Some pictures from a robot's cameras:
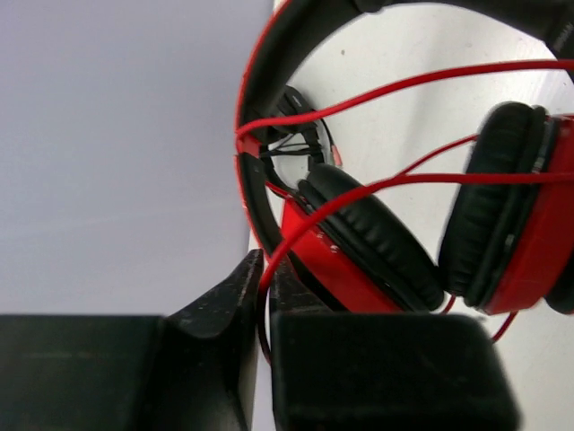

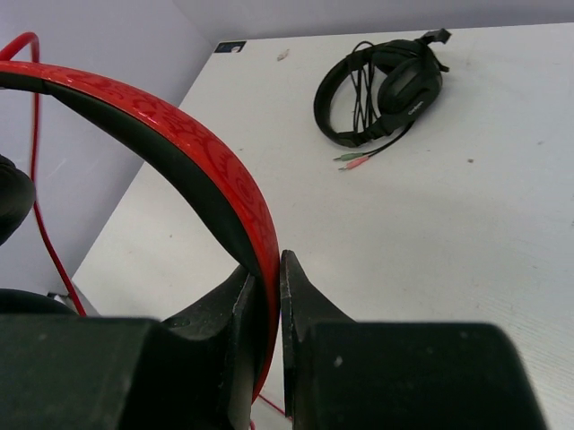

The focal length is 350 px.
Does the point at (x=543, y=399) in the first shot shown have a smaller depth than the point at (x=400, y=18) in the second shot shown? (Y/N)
Y
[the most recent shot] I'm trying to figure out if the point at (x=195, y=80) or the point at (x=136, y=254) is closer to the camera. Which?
point at (x=136, y=254)
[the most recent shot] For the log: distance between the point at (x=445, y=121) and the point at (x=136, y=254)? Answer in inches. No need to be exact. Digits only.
24
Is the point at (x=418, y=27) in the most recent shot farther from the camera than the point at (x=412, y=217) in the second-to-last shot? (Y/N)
Y
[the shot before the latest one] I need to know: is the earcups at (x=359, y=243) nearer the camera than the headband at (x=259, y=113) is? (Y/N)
Y
